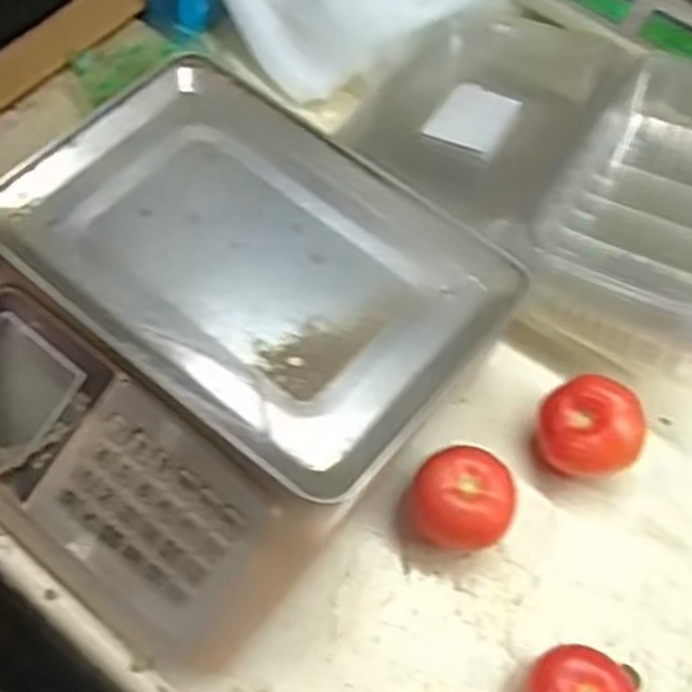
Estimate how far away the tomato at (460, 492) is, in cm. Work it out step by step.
Edge pixels: (405, 498), (517, 498)
Real span ≈ 8.0 cm
Apparent span = 517 − 405 = 112 px
Focal length ≈ 860 px
Depth = focal length × real span ÷ apparent span = 860 × 8.0 ÷ 112 = 61.4 cm
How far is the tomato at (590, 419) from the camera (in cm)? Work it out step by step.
Edge pixels: (534, 427), (647, 427)
Real span ≈ 8.5 cm
Apparent span = 647 − 534 = 113 px
Depth = focal length × real span ÷ apparent span = 860 × 8.5 ÷ 113 = 64.7 cm
